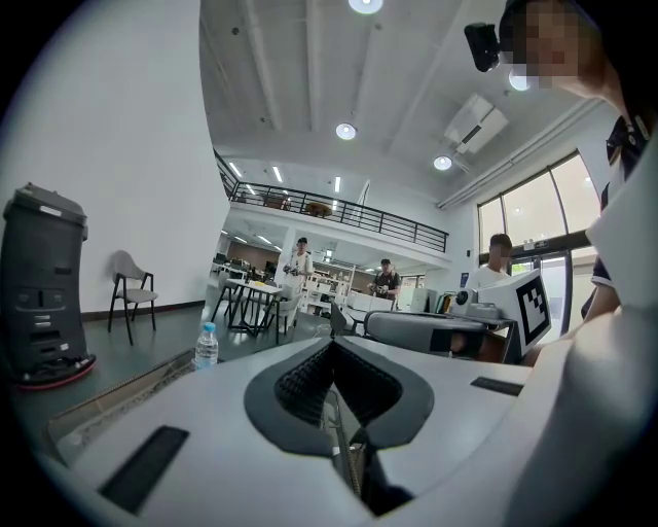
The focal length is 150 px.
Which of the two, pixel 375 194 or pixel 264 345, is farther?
pixel 375 194

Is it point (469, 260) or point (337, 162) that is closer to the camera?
point (469, 260)

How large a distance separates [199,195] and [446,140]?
235.64 inches

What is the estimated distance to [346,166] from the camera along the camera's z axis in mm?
4915

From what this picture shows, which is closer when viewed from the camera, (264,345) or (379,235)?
(264,345)

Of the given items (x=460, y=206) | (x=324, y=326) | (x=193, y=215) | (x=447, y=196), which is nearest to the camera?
(x=193, y=215)

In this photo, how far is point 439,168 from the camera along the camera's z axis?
3.393m

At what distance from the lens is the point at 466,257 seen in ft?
11.667

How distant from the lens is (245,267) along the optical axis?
22.337 ft

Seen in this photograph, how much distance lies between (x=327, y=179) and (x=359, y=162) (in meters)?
1.730

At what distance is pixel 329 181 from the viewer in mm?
6251

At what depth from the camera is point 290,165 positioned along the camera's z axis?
565.5 cm

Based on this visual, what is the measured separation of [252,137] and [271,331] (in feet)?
21.634

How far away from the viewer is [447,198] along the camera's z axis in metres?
4.562

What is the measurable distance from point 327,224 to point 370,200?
2487 mm

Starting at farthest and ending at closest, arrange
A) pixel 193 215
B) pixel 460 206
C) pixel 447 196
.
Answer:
pixel 447 196 → pixel 460 206 → pixel 193 215

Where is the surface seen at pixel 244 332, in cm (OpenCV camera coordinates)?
(-121.9, 100.6, 193.4)

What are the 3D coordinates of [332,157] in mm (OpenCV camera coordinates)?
(93, -3657, 4840)

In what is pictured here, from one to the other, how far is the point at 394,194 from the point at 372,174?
3.867 ft

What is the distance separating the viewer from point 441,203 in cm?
477.6

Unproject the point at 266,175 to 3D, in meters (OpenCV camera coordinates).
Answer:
(-3.041, -4.191, 6.616)

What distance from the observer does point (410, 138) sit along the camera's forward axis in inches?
145.64

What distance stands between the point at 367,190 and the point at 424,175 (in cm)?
223.5
